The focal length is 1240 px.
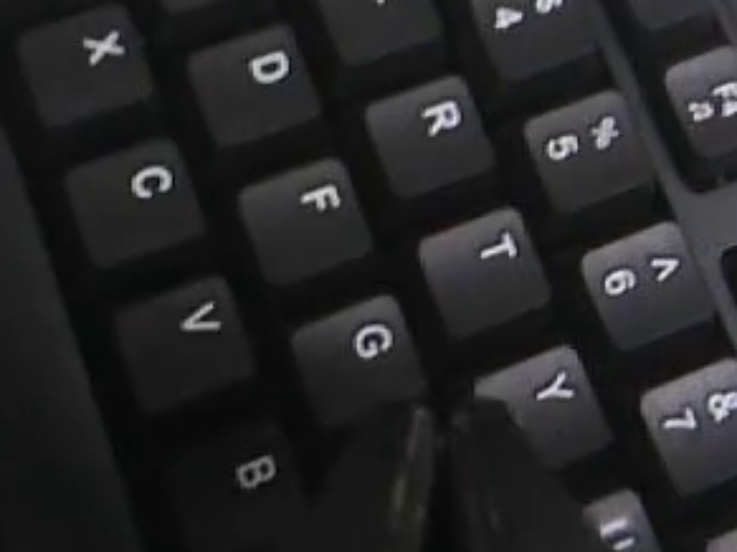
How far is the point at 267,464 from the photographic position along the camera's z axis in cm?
14.9

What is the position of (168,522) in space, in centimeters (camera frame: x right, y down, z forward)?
(-2.3, 2.9, 14.8)

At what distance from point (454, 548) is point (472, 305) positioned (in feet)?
0.188

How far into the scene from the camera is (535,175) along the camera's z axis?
15.8cm

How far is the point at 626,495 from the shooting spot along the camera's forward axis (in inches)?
5.91

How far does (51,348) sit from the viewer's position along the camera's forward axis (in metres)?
0.151

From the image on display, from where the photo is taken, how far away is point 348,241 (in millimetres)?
155

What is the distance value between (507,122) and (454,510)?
0.241ft

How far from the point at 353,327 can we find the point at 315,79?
0.033m

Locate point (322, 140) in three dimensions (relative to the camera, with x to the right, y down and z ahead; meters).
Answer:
(-0.006, -0.017, 0.158)

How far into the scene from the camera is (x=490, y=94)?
16.1cm

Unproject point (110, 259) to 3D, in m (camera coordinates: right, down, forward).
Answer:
(-0.031, -0.002, 0.152)

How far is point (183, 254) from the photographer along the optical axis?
6.07 inches

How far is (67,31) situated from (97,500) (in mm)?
58

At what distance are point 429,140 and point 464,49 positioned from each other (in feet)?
0.047

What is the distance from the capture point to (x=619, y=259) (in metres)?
0.156

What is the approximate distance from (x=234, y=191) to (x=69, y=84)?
2.4 cm

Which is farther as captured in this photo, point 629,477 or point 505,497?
point 629,477

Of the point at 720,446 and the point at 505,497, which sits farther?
the point at 720,446

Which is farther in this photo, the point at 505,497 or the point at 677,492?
the point at 677,492

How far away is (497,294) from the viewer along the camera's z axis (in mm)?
154
